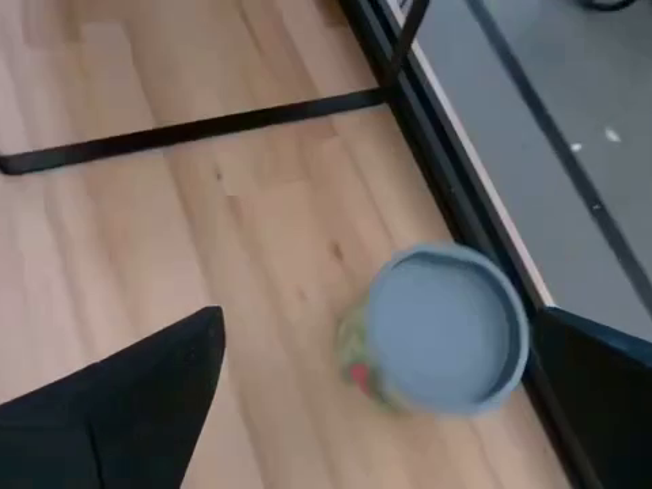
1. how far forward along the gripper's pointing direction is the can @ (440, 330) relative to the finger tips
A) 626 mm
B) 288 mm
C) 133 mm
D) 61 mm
D) 61 mm
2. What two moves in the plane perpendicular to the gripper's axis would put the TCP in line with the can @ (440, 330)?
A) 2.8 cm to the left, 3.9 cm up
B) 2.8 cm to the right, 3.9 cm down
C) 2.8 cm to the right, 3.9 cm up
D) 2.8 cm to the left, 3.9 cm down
B) 2.8 cm to the right, 3.9 cm down
